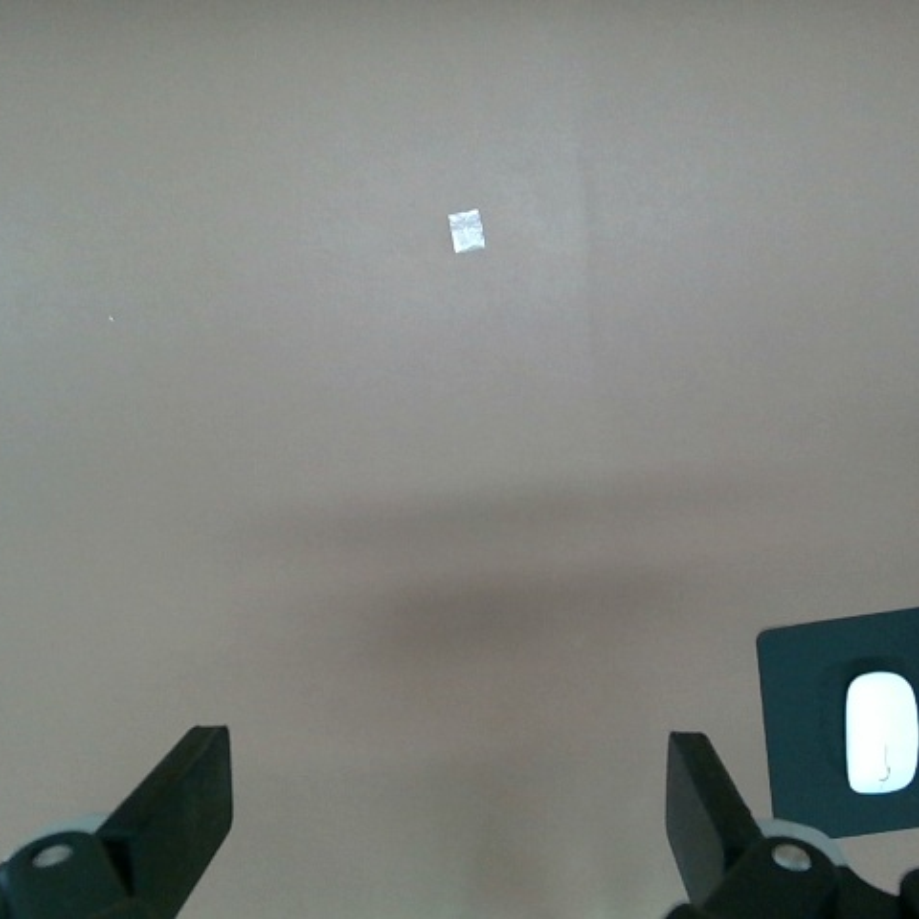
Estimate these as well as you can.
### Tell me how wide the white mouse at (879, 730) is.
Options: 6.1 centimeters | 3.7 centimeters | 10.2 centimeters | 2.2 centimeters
6.1 centimeters

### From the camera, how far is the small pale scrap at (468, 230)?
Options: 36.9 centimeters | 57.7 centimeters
57.7 centimeters

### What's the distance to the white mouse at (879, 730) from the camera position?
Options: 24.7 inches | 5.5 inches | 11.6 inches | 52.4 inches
24.7 inches

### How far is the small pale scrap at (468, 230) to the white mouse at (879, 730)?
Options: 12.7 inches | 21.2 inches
21.2 inches

